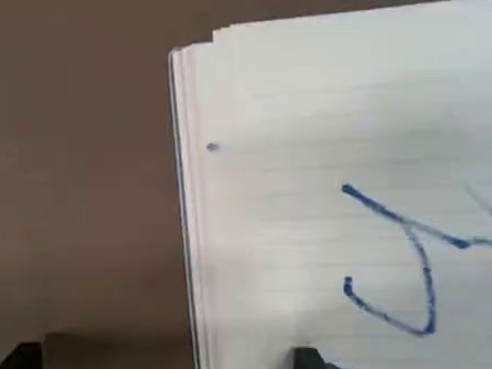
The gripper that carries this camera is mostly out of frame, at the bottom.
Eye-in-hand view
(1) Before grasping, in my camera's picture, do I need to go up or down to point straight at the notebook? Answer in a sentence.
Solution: To point straight at the notebook, the robot's hand shifts in its camera picture up.
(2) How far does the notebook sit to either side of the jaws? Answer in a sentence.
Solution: Measured sideways from the fingers, the position of the notebook is 2.4 in to the right.
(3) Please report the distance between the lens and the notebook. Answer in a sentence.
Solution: The estimated depth of the notebook from the camera is 5.3 in.
